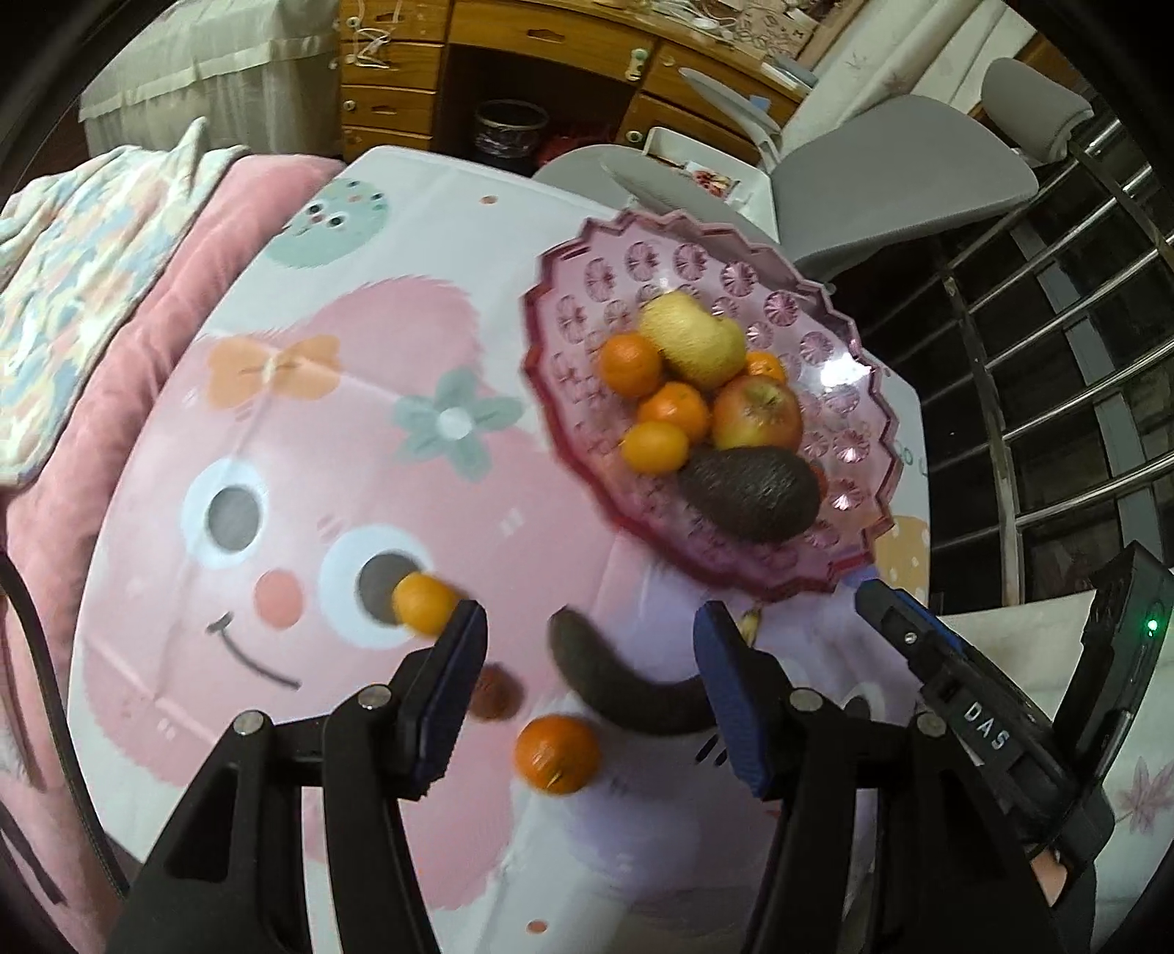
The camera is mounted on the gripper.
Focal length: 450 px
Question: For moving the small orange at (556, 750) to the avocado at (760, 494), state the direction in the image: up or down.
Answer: Up.

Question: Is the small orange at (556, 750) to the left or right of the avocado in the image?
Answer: Left.

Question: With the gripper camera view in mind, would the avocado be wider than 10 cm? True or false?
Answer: False.

